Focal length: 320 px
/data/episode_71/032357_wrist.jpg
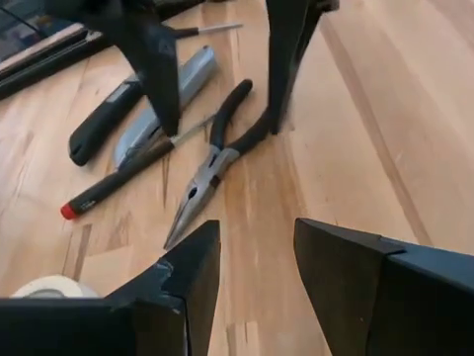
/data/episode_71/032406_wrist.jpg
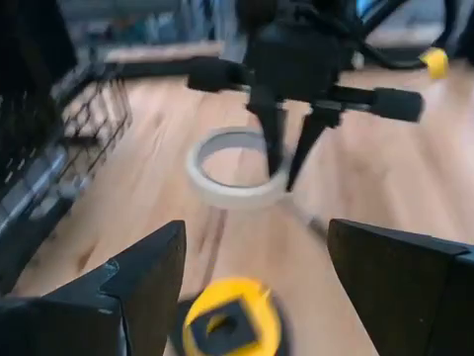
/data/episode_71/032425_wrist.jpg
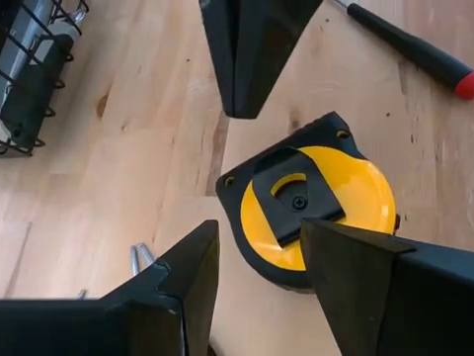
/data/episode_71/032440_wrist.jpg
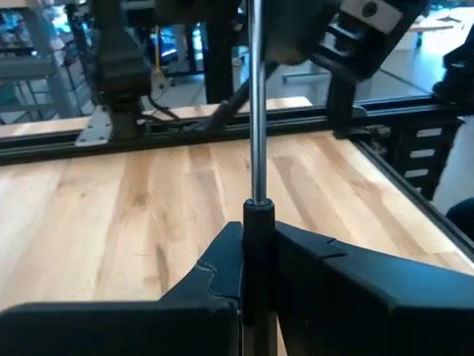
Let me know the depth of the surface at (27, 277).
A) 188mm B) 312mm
B)
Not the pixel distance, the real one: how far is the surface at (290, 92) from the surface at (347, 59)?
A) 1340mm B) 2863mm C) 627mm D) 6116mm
B)
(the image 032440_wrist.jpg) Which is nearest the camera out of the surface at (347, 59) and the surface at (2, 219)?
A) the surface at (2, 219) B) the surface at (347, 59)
B)
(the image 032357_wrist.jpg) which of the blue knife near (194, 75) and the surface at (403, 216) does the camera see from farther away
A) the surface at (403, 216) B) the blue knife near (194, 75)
B)
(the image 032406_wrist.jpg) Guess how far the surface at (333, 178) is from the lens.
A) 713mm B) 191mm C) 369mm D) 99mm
C)
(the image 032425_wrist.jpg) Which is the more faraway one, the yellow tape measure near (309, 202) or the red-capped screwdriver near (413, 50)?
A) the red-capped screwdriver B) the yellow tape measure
A)
